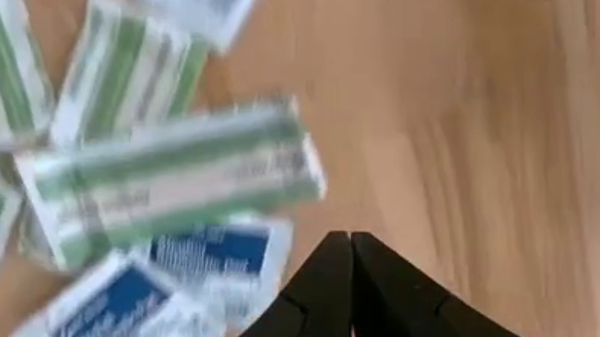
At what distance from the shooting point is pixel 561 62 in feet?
0.545

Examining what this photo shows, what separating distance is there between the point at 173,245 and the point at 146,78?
5.2 centimetres

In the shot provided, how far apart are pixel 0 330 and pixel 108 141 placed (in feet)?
0.243

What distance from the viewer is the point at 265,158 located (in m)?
0.155

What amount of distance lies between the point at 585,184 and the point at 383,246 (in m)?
0.123

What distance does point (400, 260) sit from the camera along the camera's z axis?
3.47 inches

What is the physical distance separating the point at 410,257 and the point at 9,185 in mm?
131

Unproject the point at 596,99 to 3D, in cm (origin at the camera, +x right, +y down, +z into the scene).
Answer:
(10.5, -2.4, 17.2)

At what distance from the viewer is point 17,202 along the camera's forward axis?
0.479 ft

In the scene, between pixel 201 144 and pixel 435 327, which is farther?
pixel 201 144

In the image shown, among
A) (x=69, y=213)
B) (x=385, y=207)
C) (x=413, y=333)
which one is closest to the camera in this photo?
(x=413, y=333)

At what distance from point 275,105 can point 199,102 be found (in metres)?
0.023

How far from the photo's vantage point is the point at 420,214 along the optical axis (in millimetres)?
171

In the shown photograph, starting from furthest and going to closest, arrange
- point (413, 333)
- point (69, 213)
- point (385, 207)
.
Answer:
1. point (385, 207)
2. point (69, 213)
3. point (413, 333)

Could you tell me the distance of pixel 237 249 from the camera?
0.162 meters

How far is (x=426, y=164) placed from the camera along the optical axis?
0.167m

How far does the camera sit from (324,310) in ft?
0.227

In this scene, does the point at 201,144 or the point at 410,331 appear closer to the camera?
the point at 410,331

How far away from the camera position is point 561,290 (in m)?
0.191

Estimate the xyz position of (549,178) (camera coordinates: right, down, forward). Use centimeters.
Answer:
(9.0, 0.4, 17.7)

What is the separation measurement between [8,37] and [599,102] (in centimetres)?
19.0

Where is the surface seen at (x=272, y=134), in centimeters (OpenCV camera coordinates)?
(-0.8, -1.1, 15.4)

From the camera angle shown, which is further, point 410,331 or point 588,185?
point 588,185
